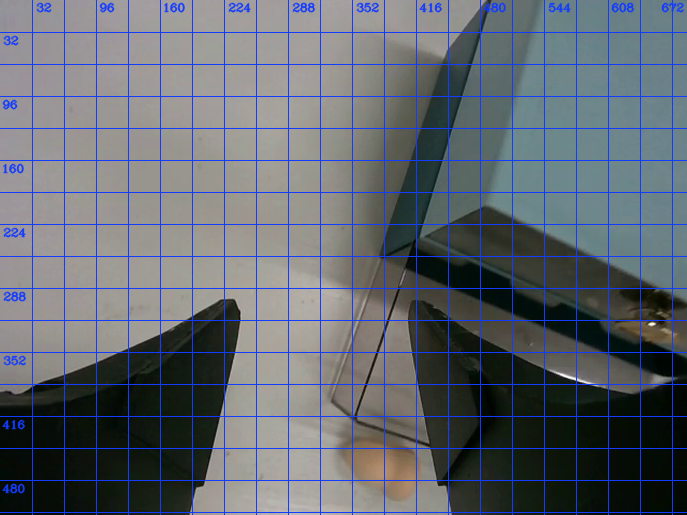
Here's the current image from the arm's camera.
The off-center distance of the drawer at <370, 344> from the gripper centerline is 3 centimetres to the right.
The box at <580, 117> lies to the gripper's right.
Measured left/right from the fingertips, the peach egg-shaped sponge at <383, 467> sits 3 centimetres to the right.
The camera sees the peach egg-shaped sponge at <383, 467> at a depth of 31 centimetres.
